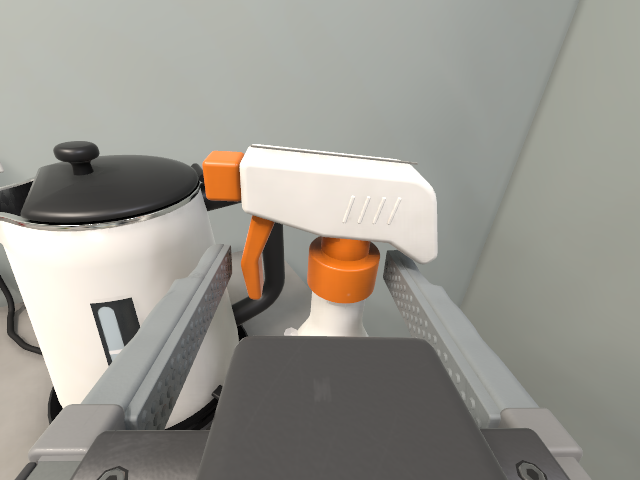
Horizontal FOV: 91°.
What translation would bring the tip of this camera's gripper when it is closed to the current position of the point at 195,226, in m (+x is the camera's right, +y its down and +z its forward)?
(-0.084, -0.021, 0.060)

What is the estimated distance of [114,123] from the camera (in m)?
0.374

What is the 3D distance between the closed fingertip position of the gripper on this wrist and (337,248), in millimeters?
37

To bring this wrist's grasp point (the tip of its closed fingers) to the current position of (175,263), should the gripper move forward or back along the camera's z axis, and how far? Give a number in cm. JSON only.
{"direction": "forward", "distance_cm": 4.8}

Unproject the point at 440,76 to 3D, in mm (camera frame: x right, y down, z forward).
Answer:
(229, -311, 601)

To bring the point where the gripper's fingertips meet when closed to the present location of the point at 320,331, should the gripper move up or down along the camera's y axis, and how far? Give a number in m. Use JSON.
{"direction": "down", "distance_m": 0.034}

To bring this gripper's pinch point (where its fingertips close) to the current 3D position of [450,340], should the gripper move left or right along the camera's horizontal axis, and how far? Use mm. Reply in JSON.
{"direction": "right", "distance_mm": 47}

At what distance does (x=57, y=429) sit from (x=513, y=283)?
1.125m

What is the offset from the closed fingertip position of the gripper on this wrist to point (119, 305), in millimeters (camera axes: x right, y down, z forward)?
(-122, 30, 33)

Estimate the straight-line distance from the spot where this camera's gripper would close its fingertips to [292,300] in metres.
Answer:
0.292

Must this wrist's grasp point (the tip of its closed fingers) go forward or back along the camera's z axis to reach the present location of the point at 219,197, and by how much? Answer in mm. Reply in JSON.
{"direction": "back", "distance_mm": 47}

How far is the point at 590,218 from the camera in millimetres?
775

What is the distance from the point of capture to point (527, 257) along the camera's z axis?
0.924m

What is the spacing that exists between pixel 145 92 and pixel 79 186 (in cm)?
23.9

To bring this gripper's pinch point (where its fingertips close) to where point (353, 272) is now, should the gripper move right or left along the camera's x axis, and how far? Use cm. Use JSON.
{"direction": "right", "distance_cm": 2.0}

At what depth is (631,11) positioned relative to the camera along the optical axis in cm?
64.4

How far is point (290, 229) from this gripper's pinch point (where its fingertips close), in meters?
0.422

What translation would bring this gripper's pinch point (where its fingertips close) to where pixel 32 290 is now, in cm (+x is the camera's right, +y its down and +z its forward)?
(-17.4, 2.0, 3.0)

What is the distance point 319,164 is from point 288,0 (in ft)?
1.340

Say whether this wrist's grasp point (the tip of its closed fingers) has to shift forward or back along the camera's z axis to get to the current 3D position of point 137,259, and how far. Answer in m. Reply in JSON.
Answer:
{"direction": "forward", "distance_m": 0.029}
